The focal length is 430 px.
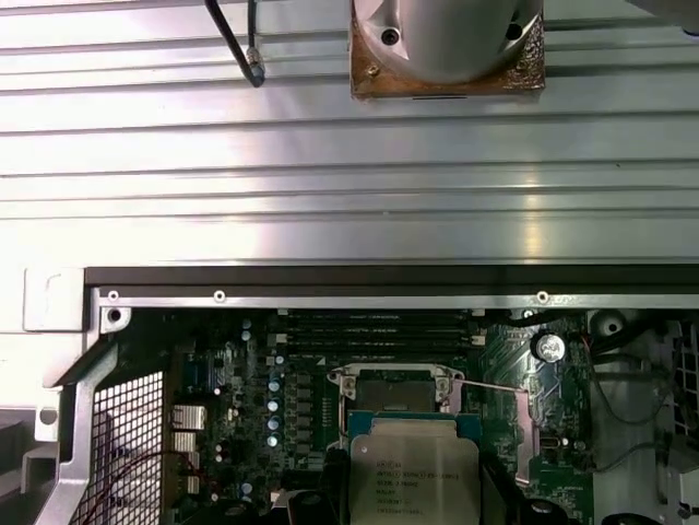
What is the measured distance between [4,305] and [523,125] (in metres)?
0.472

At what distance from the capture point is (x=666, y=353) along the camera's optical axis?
0.318 meters

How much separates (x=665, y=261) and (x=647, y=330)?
5.6cm

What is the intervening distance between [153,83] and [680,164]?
44.1 cm

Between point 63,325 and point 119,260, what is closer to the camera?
point 63,325

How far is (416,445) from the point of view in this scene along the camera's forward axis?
0.134 metres

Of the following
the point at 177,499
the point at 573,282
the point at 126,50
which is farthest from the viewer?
the point at 126,50

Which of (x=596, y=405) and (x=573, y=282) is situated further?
(x=596, y=405)

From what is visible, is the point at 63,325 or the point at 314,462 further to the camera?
the point at 314,462

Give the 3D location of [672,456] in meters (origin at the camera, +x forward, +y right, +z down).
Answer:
(0.247, 0.186, 0.109)

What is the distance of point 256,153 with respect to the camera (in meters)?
0.365

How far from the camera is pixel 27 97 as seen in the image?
38.5cm

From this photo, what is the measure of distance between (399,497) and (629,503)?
287 millimetres

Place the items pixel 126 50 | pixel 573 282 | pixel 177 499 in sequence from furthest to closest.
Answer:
pixel 126 50, pixel 177 499, pixel 573 282

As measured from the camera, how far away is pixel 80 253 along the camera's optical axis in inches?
14.75

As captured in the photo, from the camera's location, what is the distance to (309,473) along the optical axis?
31.9cm

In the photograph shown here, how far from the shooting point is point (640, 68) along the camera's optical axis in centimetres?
34.4

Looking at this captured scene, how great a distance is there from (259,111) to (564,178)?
0.258 metres

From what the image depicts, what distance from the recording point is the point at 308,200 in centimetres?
36.0

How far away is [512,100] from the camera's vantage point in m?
0.351

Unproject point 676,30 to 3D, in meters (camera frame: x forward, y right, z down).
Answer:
(0.343, 0.261, -0.191)

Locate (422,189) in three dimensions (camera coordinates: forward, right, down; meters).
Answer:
(0.354, 0.058, -0.064)

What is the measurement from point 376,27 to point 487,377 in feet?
0.912
